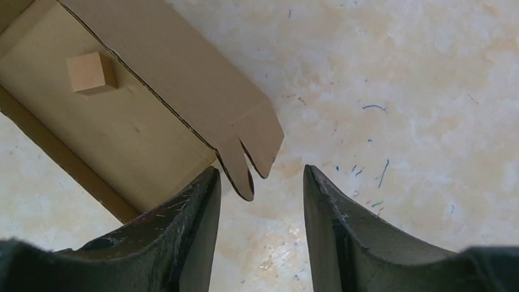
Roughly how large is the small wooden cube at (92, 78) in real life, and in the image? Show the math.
True size ~ 2.8 cm
Edges: (87, 54), (96, 93)
Size in pixels = sqrt((96 - 87)**2 + (93 - 54)**2) = 40 px
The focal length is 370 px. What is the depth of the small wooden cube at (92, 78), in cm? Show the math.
Distance from the camera = focal length * true size / size in pixels = 370 * 2.8 / 40 = 25.9 cm
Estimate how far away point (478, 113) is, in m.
0.307
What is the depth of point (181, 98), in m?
0.119
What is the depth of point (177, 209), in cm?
9.7
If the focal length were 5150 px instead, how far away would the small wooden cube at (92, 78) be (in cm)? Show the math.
Distance from the camera = focal length * true size / size in pixels = 5150 * 2.8 / 40 = 360.5 cm
